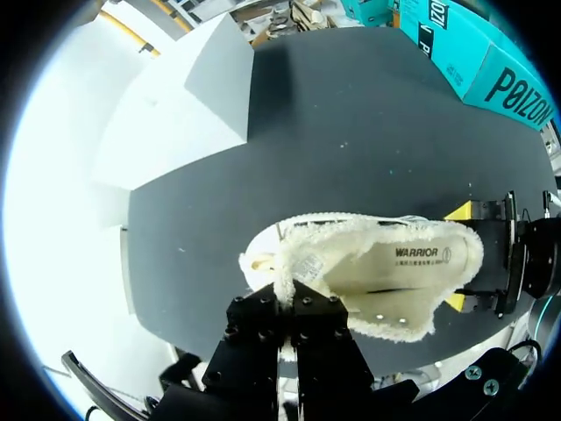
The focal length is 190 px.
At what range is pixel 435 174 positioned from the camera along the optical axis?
0.175 m

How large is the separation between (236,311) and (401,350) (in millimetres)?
231

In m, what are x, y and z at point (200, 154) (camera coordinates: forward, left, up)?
(0.274, 0.141, 0.100)

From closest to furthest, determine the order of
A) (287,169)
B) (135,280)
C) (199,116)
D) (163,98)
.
(163,98), (199,116), (287,169), (135,280)

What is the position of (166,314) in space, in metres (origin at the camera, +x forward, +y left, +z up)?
(0.283, 0.245, -0.204)

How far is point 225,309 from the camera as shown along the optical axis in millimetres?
240

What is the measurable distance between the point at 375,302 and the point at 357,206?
0.356 feet

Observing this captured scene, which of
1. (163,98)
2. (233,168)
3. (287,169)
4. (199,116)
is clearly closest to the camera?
(163,98)

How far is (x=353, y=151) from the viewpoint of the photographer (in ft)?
0.703

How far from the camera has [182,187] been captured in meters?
0.298

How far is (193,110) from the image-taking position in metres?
0.164

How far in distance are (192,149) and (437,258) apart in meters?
0.357

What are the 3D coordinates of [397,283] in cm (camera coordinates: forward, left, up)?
(15.3, -11.3, -6.9)

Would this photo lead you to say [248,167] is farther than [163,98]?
Yes

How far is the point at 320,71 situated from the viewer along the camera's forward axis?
0.812 feet

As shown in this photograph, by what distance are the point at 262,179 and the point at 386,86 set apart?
0.247m

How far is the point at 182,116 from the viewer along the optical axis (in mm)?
170

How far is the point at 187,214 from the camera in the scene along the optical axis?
0.938 feet

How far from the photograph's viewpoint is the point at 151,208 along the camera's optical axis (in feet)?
1.077

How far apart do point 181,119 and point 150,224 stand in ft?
0.854

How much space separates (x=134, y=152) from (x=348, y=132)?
32.4cm

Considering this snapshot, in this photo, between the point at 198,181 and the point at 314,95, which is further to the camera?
the point at 198,181

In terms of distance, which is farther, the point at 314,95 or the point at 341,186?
the point at 314,95
